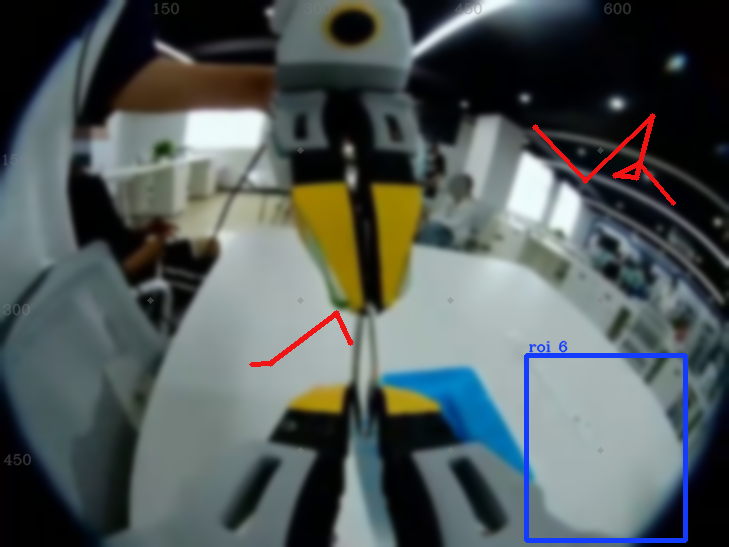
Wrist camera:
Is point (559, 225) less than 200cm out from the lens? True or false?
false
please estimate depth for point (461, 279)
Approximately 61.5cm.
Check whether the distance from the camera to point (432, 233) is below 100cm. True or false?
false
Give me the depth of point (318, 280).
That's 44.7cm.
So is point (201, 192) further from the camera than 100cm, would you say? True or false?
true
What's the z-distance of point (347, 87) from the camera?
It's about 10.7cm away.
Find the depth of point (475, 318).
Roughly 45.5cm from the viewpoint.
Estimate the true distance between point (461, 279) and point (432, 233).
The distance is about 166.5cm.
